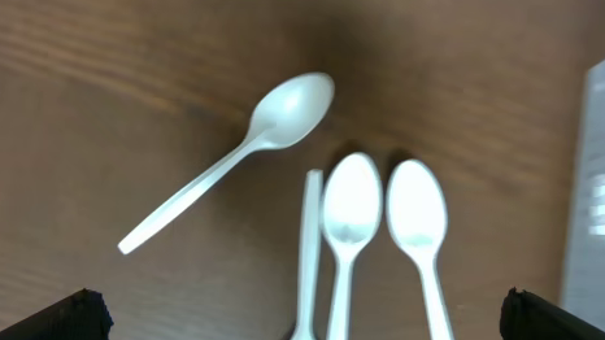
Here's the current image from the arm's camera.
Tell me the depth offset from point (100, 258) to point (444, 26). A rough figure will do.
~6 cm.
the depth at point (452, 273)? A rough figure will do.
~28 cm.
distance from camera to point (291, 144)? A rough figure will do.
~28 cm.
how far away is point (291, 144) from point (597, 135)
A rough figure will do.
~22 cm.
Quick one: depth of point (493, 127)? A rough figure will do.
~31 cm.
Less than 20 cm between the lens and point (164, 121)? Answer yes or no.
No.
From point (100, 258), how far is point (452, 273)? A rough figure will do.
~23 cm.
Point (444, 26) is how far from point (164, 121)? A rough figure will do.
~22 cm.
